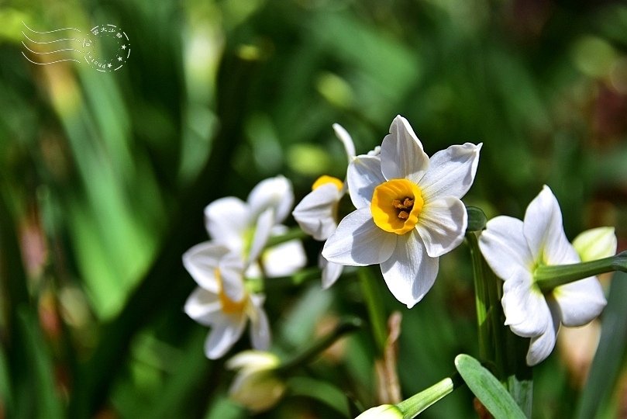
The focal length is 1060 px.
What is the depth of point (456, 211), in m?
0.232
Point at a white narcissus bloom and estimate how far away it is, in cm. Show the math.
Pixel: (404, 210)
Edge pixels: (386, 283), (449, 147)
Apparent span = √((449 - 386)² + (283 - 147)²) = 150 px
Physical span ≈ 3.4 cm
Depth = focal length · physical span / apparent span = 1060 · 3.4 / 150 = 24.0 cm
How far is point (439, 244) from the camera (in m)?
0.235
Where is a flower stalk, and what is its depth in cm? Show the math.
Pixel: (320, 345)
Edge pixels: (277, 373), (360, 319)
Apparent span = √((360 - 277)² + (373 - 319)²) = 99 px
Physical span ≈ 2.7 cm
Depth = focal length · physical span / apparent span = 1060 · 2.7 / 99 = 28.9 cm
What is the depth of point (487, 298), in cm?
24.4
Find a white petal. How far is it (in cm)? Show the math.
Pixel: (547, 230)
Edge pixels: (538, 195), (557, 264)
Apparent span = √((557 - 538)² + (264 - 195)²) = 72 px
Physical span ≈ 1.7 cm
Depth = focal length · physical span / apparent span = 1060 · 1.7 / 72 = 25.0 cm
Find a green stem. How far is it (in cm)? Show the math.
Pixel: (480, 296)
Edge pixels: (470, 231), (486, 358)
Apparent span = √((486 - 470)² + (358 - 231)²) = 128 px
Physical span ≈ 2.9 cm
Depth = focal length · physical span / apparent span = 1060 · 2.9 / 128 = 24.0 cm
